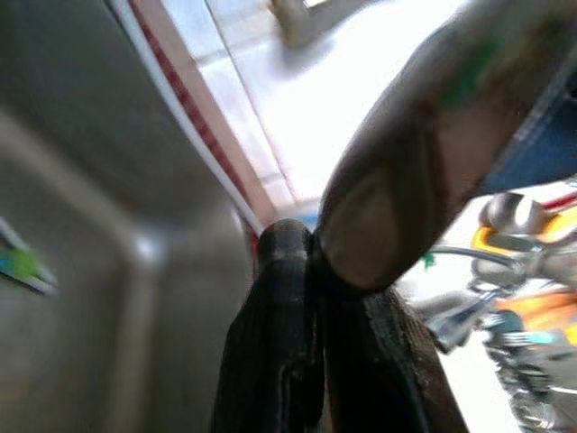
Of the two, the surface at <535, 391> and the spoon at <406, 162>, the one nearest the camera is the spoon at <406, 162>.
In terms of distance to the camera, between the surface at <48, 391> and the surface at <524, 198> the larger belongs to the surface at <524, 198>.
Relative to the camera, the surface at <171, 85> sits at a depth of 29.1 cm.
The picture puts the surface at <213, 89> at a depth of 39.7 cm.
